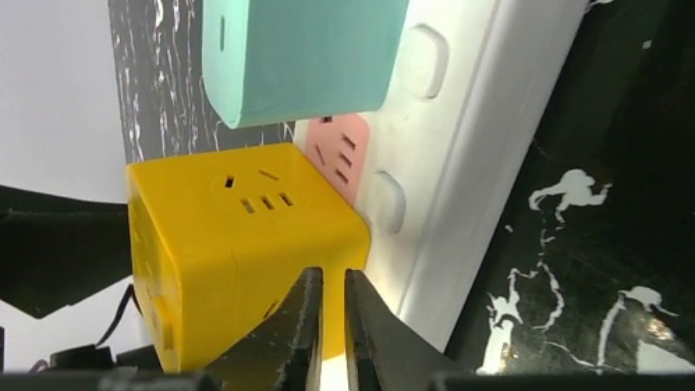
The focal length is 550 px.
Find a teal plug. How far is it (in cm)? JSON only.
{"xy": [302, 11], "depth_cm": 12.1}
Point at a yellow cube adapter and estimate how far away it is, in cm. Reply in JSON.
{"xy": [229, 224], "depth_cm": 15.6}
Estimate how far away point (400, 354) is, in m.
0.087
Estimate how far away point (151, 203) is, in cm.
15.8
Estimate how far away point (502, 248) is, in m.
0.161
